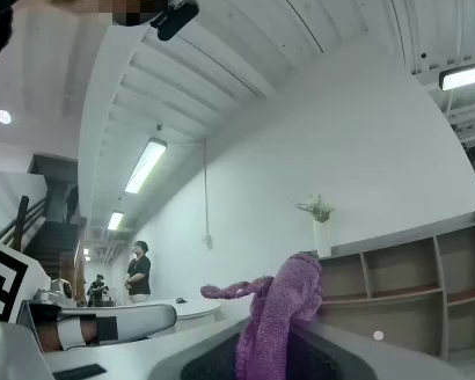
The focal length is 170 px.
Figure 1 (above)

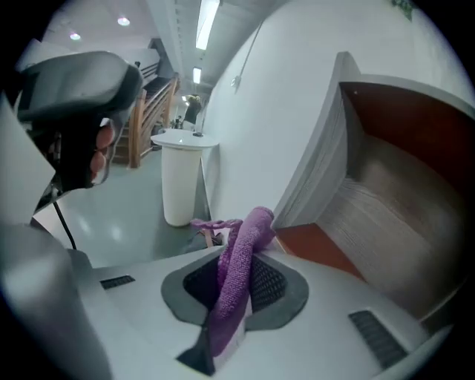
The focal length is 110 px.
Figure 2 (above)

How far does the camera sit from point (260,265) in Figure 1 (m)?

1.11 m

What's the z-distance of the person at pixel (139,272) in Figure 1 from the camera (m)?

2.03 m

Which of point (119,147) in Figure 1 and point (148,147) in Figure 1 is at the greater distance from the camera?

Point (119,147) in Figure 1

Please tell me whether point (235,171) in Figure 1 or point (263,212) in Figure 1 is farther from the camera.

Point (235,171) in Figure 1

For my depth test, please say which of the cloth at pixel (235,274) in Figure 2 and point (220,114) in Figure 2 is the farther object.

Point (220,114) in Figure 2

